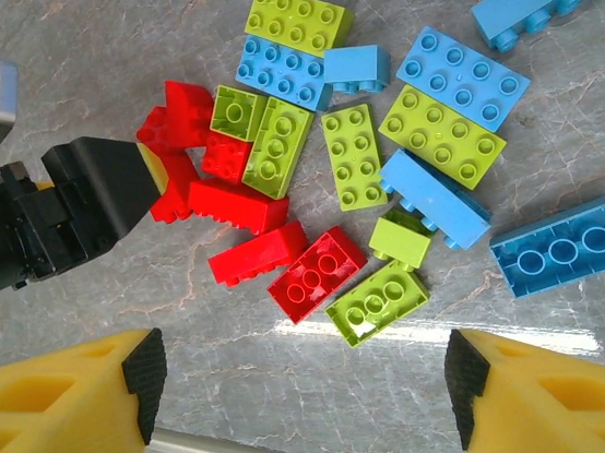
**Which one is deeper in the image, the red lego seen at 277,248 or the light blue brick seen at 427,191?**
The red lego.

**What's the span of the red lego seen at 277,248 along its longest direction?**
7.0 centimeters.

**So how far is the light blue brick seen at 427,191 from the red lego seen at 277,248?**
10.2 centimeters.

